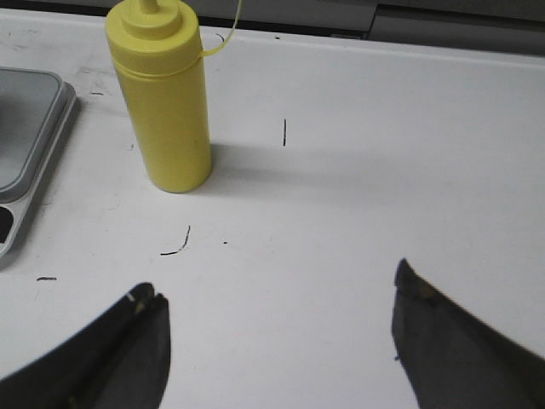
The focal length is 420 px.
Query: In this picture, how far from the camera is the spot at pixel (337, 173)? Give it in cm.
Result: The spot at pixel (337, 173) sits about 43.1 centimetres away.
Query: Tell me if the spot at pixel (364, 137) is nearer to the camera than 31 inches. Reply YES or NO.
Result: YES.
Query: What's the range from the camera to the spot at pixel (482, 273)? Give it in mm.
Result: Approximately 382 millimetres.
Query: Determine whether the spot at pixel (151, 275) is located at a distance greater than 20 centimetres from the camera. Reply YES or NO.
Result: YES.
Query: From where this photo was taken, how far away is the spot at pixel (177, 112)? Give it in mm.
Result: 313 millimetres.
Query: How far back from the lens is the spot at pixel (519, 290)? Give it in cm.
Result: Depth: 37.5 centimetres.
